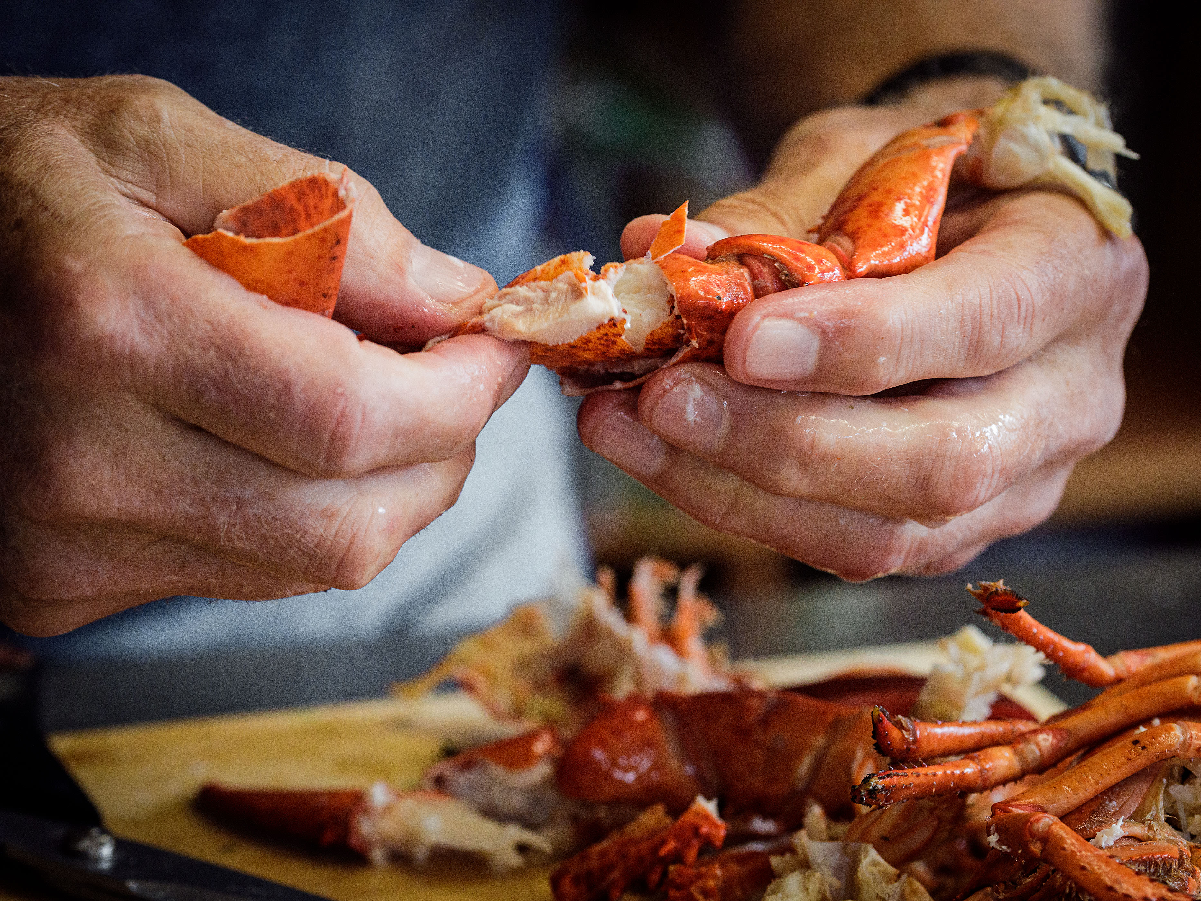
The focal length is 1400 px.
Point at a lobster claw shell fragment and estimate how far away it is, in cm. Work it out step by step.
Location: (286, 242)
Edge pixels: (208, 261), (350, 224)
Size in pixels = √((350 − 208)² + (261 − 224)²) = 147 px
Real size ≈ 2.9 cm
Distance = focal length × real size ÷ size in pixels = 1400 × 2.9 ÷ 147 = 27.6 cm
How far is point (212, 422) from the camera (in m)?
0.275
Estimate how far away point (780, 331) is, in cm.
30.2
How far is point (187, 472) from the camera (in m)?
0.285
